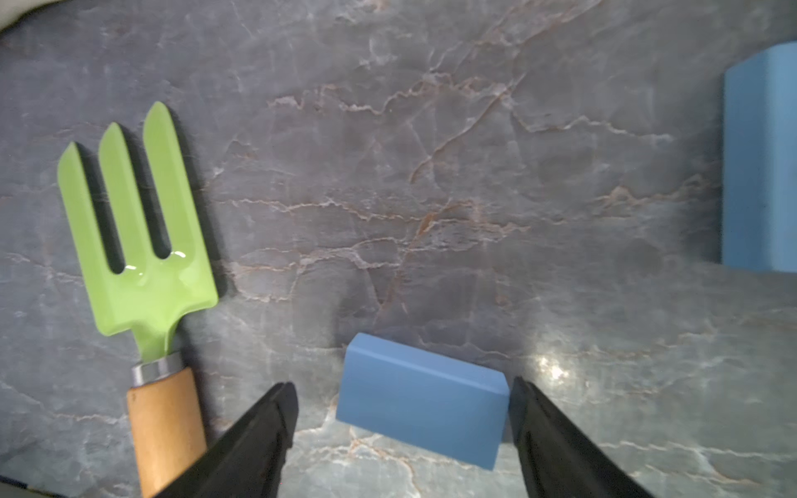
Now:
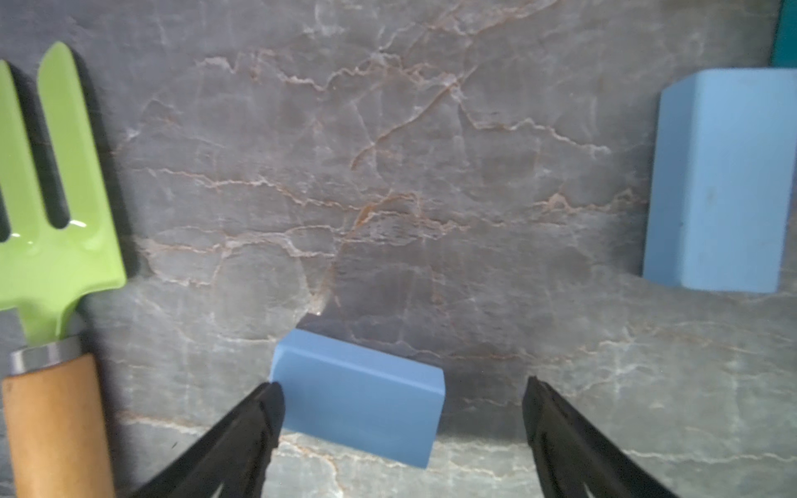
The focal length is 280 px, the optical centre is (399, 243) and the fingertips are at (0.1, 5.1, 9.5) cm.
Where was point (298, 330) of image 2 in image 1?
[363, 334]
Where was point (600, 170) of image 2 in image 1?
[664, 158]
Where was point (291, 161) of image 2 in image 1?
[355, 181]
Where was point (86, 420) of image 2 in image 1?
[191, 426]
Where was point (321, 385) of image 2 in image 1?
[383, 387]
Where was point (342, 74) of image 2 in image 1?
[397, 97]
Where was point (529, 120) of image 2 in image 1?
[583, 117]
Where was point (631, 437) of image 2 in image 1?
[725, 435]
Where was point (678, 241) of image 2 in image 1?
[763, 222]
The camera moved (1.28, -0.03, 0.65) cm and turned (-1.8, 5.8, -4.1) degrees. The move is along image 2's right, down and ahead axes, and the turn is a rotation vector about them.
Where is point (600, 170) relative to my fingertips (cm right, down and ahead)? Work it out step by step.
In image 1: (664, 158)
Lens distortion: small
With the camera's turn undone = (664, 158) rotated by (1.8, -5.8, 4.1) degrees = (622, 173)
Shift in x = 622 − 600 = 22 px
Pixels from centre = 622 − 399 = 223 px
Depth = (focal length × move right − pixels from centre × move ahead) ÷ shift = (280 × 1.28 − 223 × 0.65) ÷ 22 = (358.4 − 144.95) ÷ 22 = 213.45 ÷ 22 = 9.7 cm
Right of the camera = (x − centre x) × depth ÷ focal length = (600 − 399) × 9.7 ÷ 280 = 7.0 cm
Down from the camera = (y − centre y) × depth ÷ focal length = (170 − 243) × 9.7 ÷ 280 = -2.5 cm
From the fingertips = (right, down, depth) − fingertips = (7.0, -2.5, 9.7) − (0.1, 5.1, 9.5) = (6.9, -7.6, 0.2) cm
Between the fingers? no
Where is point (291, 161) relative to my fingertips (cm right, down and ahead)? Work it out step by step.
In image 1: (355, 181)
Lens distortion: small
With the camera's turn undone = (355, 181) rotated by (1.8, -5.8, 4.1) degrees = (330, 166)
Shift in x = 330 − 291 = 39 px
Pixels from centre = 330 − 399 = -69 px
Depth = (focal length × move right − pixels from centre × move ahead) ÷ shift = (280 × 1.28 − (-69) × 0.65) ÷ 39 = (358.4 − (-44.85)) ÷ 39 = 403.25 ÷ 39 = 10.3 cm
Right of the camera ≈ -4.0 cm
Down from the camera ≈ -2.8 cm
From the fingertips = (right, down, depth) − fingertips = (-4.0, -2.8, 10.3) − (0.1, 5.1, 9.5) = (-4.1, -7.9, 0.8) cm
Between the fingers? no
